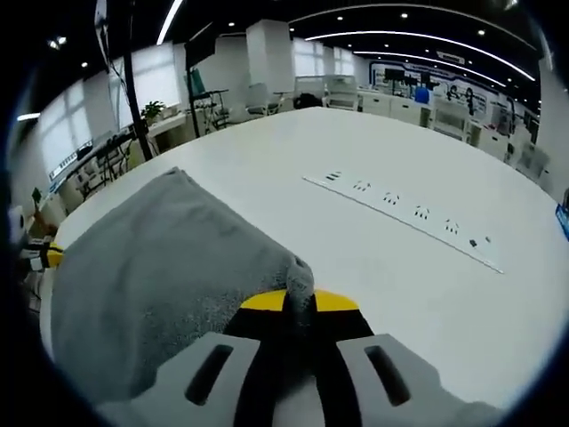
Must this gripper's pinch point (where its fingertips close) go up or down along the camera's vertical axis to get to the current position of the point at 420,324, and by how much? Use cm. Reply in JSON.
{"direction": "down", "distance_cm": 2.8}

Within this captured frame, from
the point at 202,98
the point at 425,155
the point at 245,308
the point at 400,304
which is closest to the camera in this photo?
the point at 245,308

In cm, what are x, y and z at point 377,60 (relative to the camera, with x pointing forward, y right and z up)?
(454.9, 286.3, 505.6)

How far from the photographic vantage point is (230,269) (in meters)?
0.133

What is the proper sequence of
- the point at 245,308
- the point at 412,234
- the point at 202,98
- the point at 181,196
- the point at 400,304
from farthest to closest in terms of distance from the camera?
the point at 202,98 > the point at 181,196 > the point at 412,234 > the point at 400,304 > the point at 245,308

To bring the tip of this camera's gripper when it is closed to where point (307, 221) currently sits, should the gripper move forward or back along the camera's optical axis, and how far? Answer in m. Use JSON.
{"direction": "forward", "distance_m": 0.060}

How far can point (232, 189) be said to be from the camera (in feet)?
0.807

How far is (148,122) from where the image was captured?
1.916m

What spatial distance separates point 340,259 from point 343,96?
2665mm

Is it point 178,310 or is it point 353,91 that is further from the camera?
point 353,91

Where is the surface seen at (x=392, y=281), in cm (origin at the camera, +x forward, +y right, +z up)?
(12.6, 7.7, -5.8)

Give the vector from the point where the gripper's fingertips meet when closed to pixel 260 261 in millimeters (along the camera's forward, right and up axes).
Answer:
(10, -37, 14)

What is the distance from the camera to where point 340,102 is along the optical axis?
89.14 inches

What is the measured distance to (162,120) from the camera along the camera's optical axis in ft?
6.453

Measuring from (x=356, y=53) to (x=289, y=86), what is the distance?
358.1 centimetres

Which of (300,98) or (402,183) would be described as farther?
(300,98)

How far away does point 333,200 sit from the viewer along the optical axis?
0.214 m

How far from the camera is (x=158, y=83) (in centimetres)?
265.7

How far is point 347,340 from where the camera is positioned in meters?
0.059

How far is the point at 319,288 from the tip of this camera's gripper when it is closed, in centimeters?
0.8

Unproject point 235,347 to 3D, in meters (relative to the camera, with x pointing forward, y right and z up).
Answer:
(0.053, -0.022, -0.052)

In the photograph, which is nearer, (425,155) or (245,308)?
(245,308)

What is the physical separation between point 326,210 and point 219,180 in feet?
0.570

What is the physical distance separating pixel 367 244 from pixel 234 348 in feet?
0.457

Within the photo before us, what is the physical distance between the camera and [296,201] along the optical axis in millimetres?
217

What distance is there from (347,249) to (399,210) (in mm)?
89

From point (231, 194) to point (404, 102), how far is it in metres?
2.434
